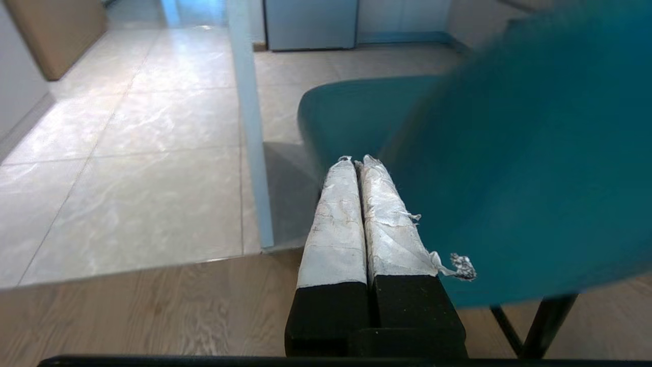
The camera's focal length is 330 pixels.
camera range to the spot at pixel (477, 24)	91 in
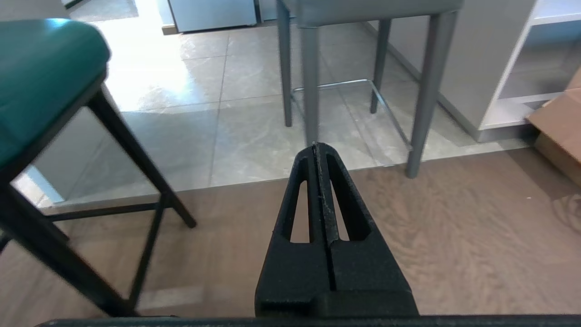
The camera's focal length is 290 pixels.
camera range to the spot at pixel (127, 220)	40 in
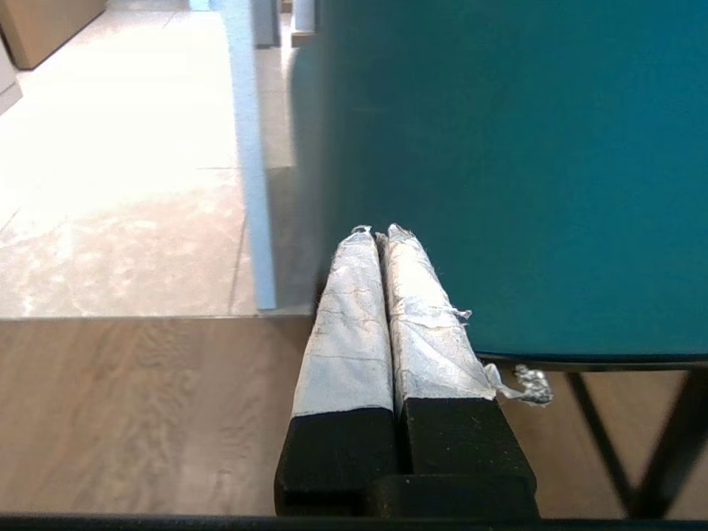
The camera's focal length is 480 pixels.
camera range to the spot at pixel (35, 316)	40 in
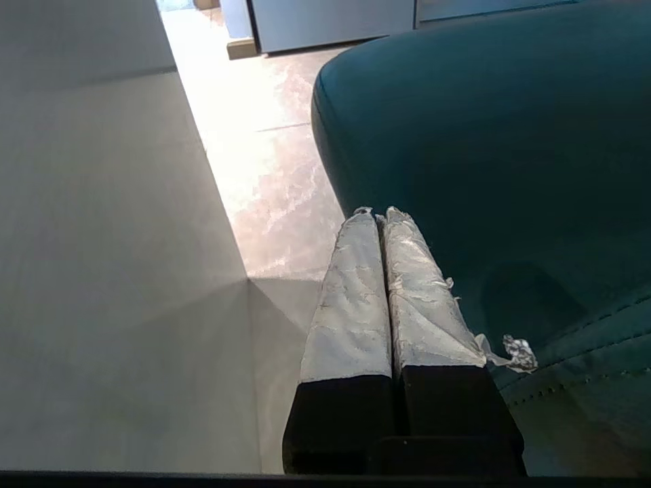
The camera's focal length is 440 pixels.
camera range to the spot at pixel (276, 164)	54 in
